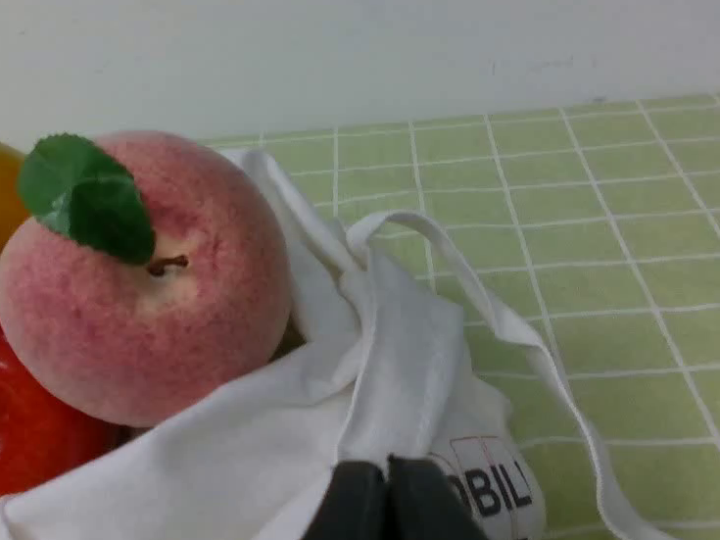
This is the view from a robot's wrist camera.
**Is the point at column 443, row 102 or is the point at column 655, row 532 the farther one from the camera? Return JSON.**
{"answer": "point at column 443, row 102"}

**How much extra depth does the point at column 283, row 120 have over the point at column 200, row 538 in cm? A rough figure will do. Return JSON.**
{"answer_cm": 32}

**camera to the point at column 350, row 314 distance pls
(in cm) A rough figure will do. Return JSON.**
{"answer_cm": 28}

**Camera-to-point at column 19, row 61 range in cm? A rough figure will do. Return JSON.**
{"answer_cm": 51}

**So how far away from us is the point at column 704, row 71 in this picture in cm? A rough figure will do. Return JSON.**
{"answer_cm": 55}

